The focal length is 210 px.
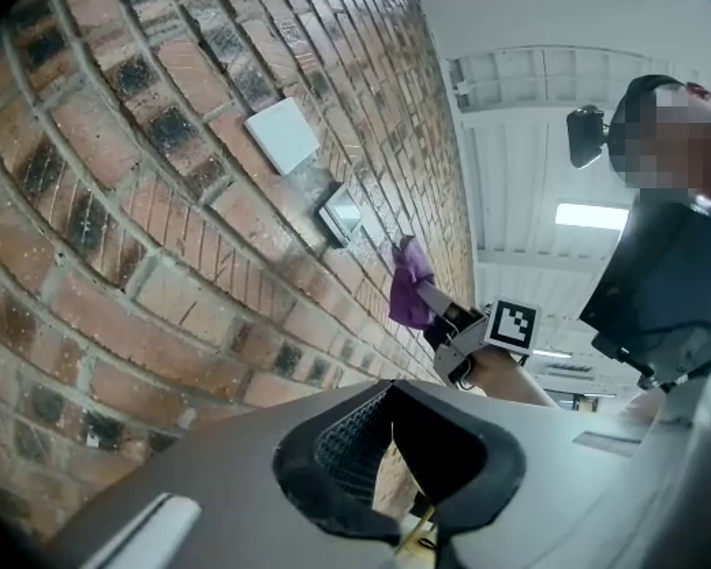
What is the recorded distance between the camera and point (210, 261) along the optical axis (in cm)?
21.7

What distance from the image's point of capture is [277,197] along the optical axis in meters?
0.267

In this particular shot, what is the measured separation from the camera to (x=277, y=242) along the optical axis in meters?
0.280

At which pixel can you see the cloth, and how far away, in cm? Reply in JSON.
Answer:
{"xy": [412, 287], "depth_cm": 33.0}

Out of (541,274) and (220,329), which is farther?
(541,274)

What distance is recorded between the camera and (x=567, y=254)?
4.583 feet

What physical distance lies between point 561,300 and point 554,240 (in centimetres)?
103.8

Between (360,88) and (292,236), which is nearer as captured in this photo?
(292,236)

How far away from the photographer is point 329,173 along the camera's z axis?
328 millimetres

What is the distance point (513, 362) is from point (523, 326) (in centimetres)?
5.6

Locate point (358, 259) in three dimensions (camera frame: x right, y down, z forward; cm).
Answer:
(0.5, -5.1, 42.3)

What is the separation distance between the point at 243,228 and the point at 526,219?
6.797 ft

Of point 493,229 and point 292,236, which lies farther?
point 493,229

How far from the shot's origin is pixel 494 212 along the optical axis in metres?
1.536

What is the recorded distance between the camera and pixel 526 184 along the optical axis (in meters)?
1.173

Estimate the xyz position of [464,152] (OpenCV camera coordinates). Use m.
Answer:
(0.696, -0.868, 1.070)

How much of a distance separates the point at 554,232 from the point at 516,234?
14.38 inches

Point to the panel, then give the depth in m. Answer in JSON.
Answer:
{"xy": [343, 212], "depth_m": 0.353}

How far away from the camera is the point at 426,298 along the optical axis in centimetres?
30.8
